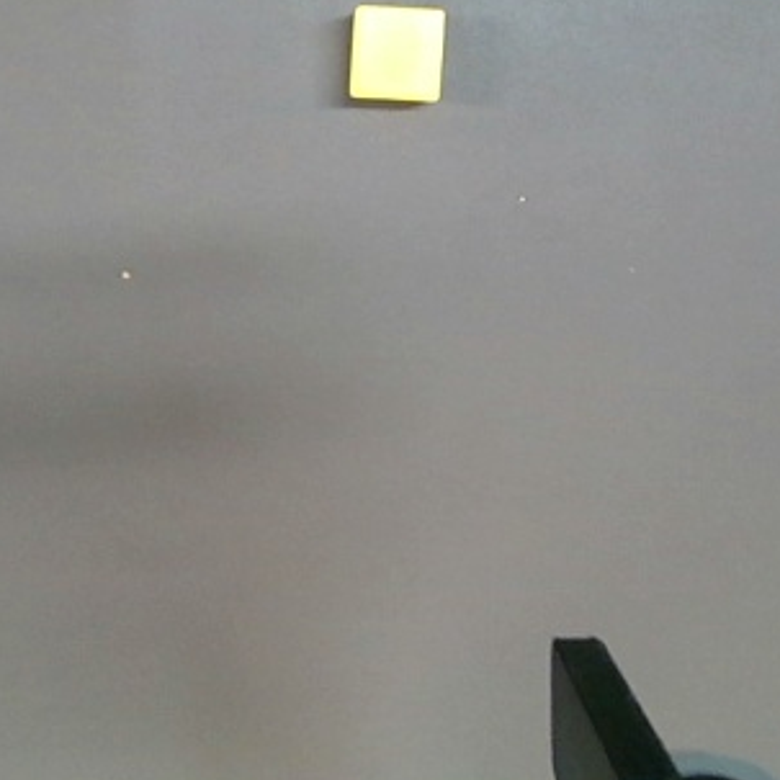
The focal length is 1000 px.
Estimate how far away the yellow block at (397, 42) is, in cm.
54.3
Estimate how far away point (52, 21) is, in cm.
58.0
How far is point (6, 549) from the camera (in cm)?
64.5
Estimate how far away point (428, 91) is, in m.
0.549
